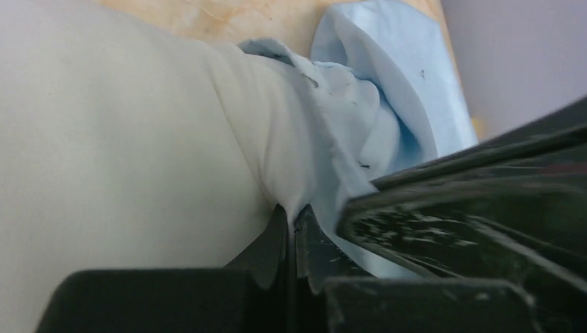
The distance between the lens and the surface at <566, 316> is 90 millimetres.
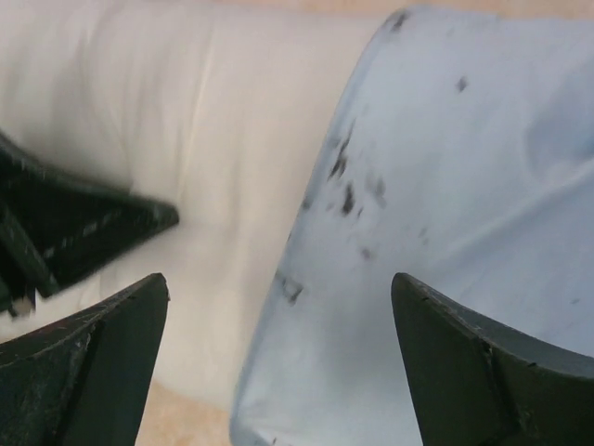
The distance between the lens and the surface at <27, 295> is 196 millimetres.
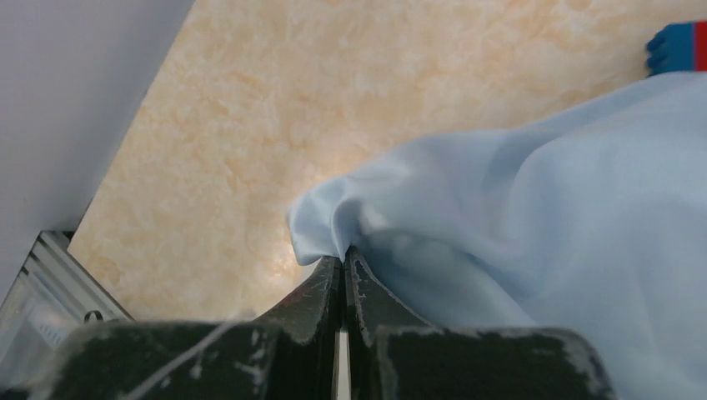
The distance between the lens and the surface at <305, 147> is 449 millimetres.
